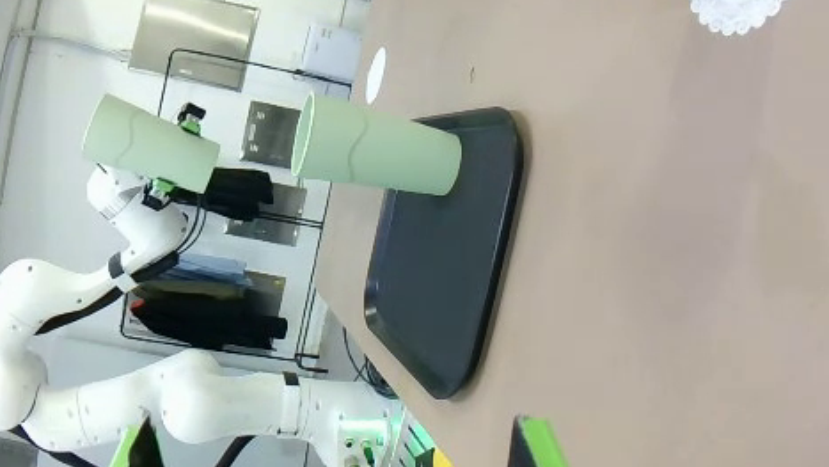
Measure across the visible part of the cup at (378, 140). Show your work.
Real size ≈ 7.1 cm
Edges: (371, 185), (383, 113)
Apparent size = √((383 - 371)² + (185 - 113)²) = 73 px
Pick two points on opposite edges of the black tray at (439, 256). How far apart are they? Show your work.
Real size ≈ 26.7 cm
Edges: (410, 372), (475, 110)
Apparent size = √((475 - 410)² + (372 - 110)²) = 270 px
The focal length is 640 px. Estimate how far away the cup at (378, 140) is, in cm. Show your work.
Distance from the camera = focal length × real size / apparent size = 640 × 7.1 / 73 = 62.2 cm
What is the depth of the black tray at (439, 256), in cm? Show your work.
Distance from the camera = focal length × real size / apparent size = 640 × 26.7 / 270 = 63.3 cm
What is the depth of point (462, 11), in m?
0.696
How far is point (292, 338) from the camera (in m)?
4.470
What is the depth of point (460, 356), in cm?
54.1
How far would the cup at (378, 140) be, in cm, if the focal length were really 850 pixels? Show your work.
Distance from the camera = focal length × real size / apparent size = 850 × 7.1 / 73 = 82.7 cm
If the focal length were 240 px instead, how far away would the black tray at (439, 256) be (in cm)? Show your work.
Distance from the camera = focal length × real size / apparent size = 240 × 26.7 / 270 = 23.7 cm
